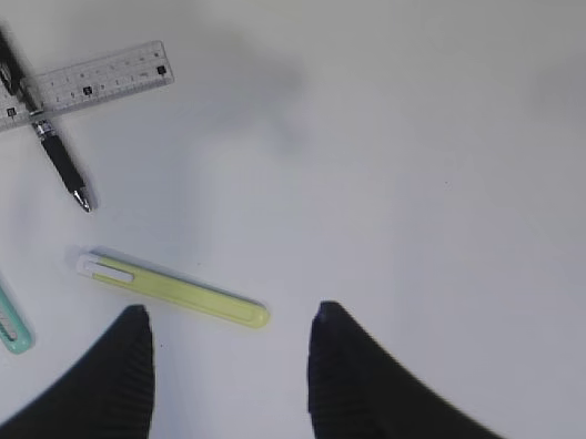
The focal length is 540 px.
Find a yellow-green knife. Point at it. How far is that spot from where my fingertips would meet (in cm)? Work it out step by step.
Where the fingertips would meet: pixel (227, 319), depth ≈ 12.1 cm
Yellow-green knife: pixel (148, 282), depth ≈ 35.2 cm
Ahead = object depth - fingertip depth = 35.2 - 12.1 = 23.1 cm
Right of the fingertips ≈ -5.4 cm
Down from the fingertips ≈ 2.4 cm
Straight-line distance = √(ahead² + right² + down²) = √(23.1² + (-5.4)² + 2.4²) = 23.8 cm
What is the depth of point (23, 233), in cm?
36.4
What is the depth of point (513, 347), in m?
0.358
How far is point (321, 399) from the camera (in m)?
0.107
